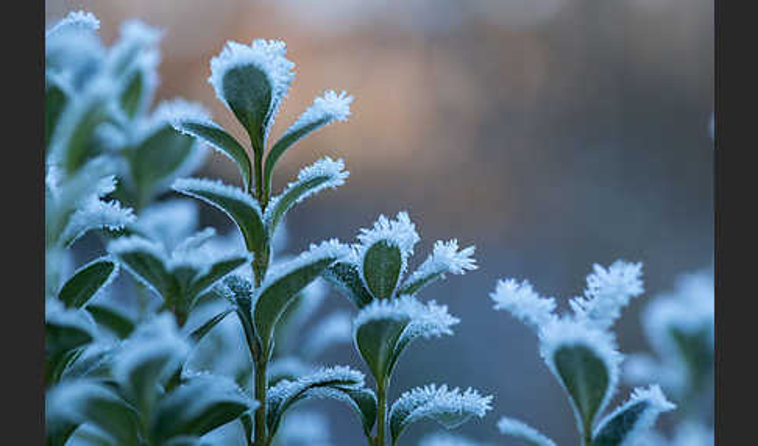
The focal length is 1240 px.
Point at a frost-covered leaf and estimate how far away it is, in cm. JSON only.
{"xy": [290, 286], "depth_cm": 22.3}
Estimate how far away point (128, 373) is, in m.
0.198
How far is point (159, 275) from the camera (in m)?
0.218
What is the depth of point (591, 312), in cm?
22.2
